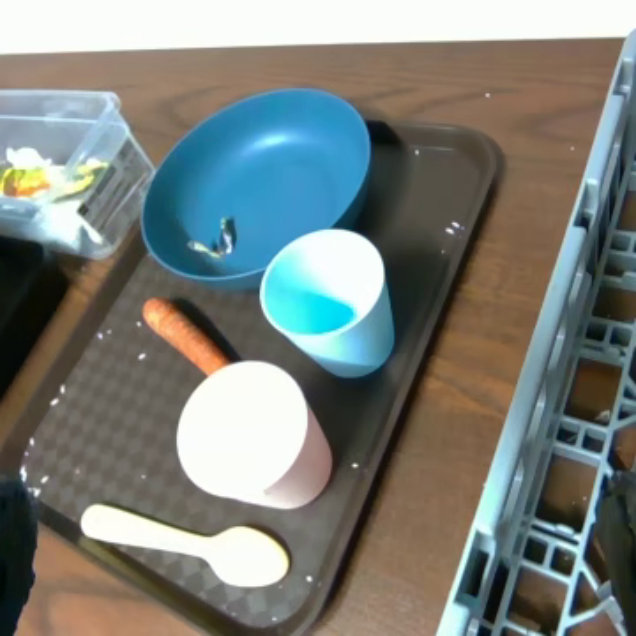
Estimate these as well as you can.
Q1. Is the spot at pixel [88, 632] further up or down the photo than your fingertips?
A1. down

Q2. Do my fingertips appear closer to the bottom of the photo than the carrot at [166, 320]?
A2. yes

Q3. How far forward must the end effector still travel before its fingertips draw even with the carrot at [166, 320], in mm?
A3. about 336 millimeters

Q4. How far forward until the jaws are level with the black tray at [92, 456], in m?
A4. about 0.282 meters

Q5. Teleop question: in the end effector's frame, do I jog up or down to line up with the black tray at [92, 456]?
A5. down

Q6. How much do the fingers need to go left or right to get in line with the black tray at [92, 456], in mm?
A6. 165 millimeters left

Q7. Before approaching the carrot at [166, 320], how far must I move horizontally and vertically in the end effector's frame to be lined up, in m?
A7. 0.111 meters left / 0.120 meters down

